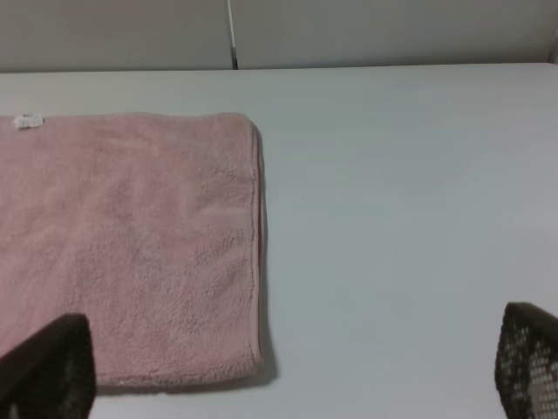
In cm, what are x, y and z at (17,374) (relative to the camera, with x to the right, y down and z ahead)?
(-4.6, 2.9, 9.4)

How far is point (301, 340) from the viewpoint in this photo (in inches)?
16.03

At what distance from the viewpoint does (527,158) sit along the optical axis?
1.763ft

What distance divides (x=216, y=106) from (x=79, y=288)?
274mm

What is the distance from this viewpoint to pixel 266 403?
14.78 inches

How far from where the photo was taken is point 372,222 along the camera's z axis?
1.590ft

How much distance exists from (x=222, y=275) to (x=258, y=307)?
0.044 metres

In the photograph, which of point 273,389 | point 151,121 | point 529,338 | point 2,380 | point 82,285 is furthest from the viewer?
point 151,121

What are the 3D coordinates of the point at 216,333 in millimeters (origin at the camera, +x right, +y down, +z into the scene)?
(-48, 92, 404)

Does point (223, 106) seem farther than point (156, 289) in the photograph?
Yes

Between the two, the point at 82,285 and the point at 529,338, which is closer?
the point at 529,338

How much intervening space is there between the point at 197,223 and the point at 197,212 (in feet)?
0.043

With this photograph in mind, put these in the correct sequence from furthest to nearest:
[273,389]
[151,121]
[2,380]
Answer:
[151,121] → [273,389] → [2,380]

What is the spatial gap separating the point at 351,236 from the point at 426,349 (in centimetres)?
11.9

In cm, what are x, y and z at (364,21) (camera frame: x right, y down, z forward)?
(10.0, -22.5, 63.5)

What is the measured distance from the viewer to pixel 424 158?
541mm

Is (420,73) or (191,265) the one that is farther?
(420,73)

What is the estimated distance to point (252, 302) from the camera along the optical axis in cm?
41.9

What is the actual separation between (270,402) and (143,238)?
0.615 feet

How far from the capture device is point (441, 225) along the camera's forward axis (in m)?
0.480

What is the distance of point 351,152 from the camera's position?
55.2cm

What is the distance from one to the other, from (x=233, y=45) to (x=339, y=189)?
262 millimetres

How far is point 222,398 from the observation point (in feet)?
1.243
